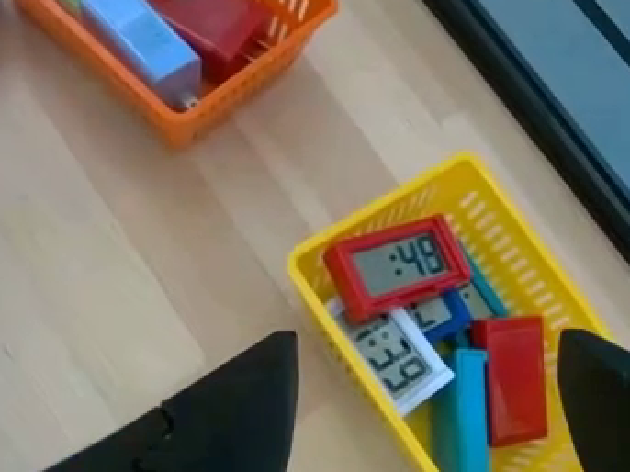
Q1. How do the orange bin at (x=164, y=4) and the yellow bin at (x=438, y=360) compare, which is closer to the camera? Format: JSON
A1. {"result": "yellow bin"}

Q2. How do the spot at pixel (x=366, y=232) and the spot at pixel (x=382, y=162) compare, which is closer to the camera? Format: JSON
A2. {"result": "spot at pixel (x=366, y=232)"}

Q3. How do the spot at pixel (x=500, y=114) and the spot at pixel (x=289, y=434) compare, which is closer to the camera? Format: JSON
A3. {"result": "spot at pixel (x=289, y=434)"}

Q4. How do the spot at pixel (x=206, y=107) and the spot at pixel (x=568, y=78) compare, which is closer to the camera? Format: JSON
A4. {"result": "spot at pixel (x=206, y=107)"}

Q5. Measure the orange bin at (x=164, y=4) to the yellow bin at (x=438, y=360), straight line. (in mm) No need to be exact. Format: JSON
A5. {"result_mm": 229}

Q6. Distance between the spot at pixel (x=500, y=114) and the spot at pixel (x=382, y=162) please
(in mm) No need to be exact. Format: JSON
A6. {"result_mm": 93}

